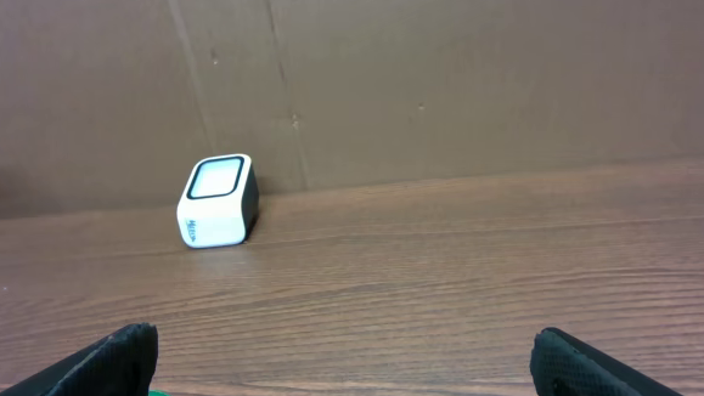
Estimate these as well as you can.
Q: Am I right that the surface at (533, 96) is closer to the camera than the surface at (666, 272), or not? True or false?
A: False
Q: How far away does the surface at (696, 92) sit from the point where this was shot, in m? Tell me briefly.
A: Maybe 0.527 m.
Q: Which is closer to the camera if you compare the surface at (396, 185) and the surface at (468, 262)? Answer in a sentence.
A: The surface at (468, 262) sits closer.
